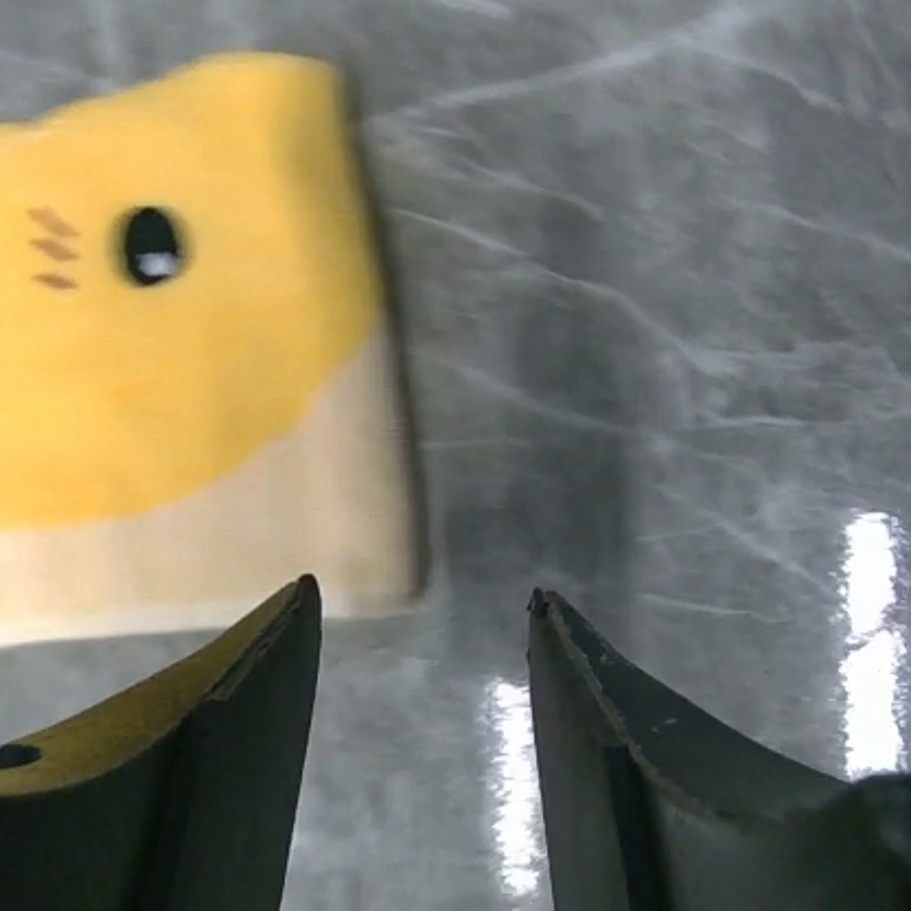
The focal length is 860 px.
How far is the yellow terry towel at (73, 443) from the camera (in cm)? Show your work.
True span: about 12.3 cm
Opposite edges: (43, 118), (91, 633)
Apparent span = sqrt((91 - 43)^2 + (633 - 118)^2) = 517 px
Depth = focal length * true span / apparent span = 860 * 12.3 / 517 = 20.5 cm
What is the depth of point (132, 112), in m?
0.186
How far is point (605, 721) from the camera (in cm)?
8.8
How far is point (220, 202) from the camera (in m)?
0.187
